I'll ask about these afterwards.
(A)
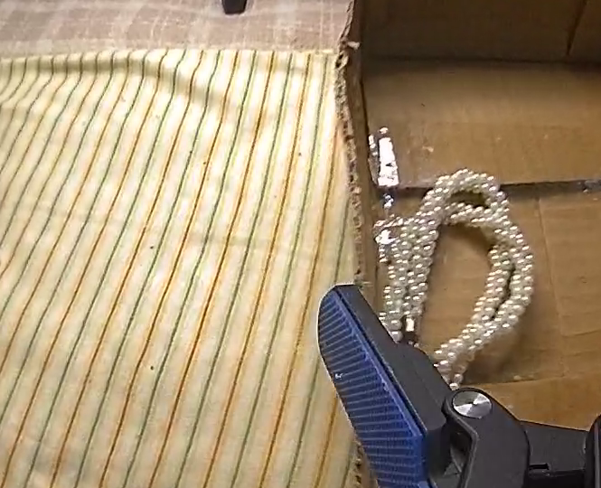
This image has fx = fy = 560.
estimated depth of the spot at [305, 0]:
30.3 centimetres.
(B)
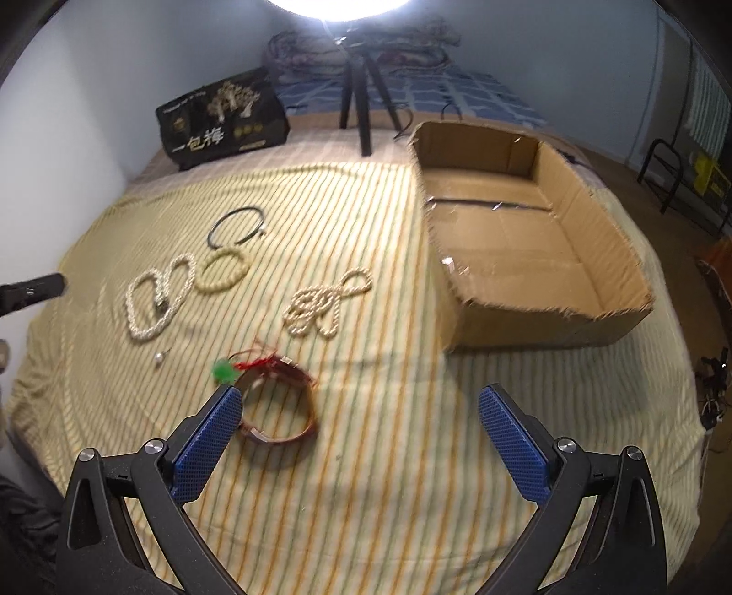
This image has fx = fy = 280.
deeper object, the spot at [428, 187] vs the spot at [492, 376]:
The spot at [428, 187].
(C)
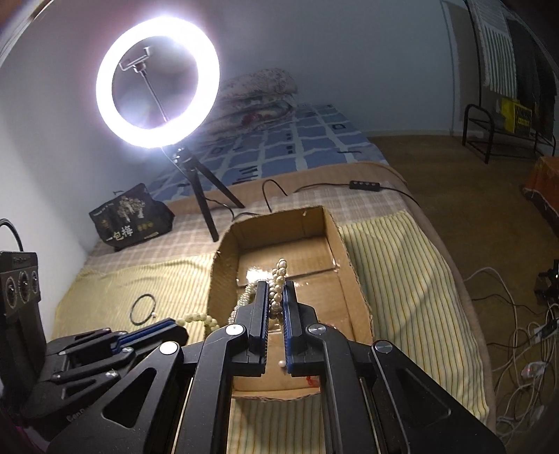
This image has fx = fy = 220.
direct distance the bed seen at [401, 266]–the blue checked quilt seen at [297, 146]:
62.0 centimetres.
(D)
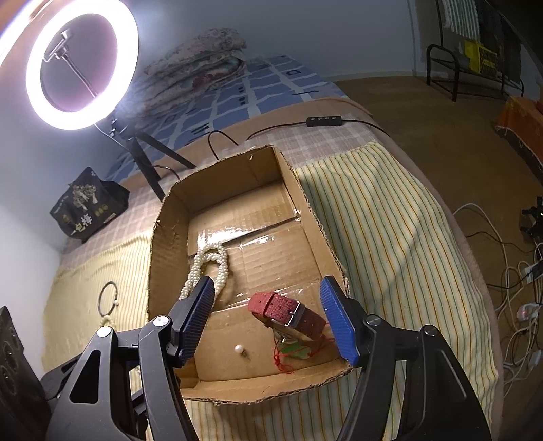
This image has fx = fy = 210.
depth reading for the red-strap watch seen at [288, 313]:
13.2 centimetres.
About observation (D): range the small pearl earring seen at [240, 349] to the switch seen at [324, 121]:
38.6 centimetres.
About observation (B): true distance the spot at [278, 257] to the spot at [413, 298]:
12.6 centimetres.
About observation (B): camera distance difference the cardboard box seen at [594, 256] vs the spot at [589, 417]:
5.1 centimetres.
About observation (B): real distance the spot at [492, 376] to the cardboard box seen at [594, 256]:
15.9 centimetres.
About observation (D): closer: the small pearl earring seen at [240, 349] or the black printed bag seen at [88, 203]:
The small pearl earring.
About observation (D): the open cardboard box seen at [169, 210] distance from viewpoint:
26.6 centimetres.
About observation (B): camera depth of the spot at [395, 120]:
39.6 centimetres.
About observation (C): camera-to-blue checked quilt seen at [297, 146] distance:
75.9 centimetres.
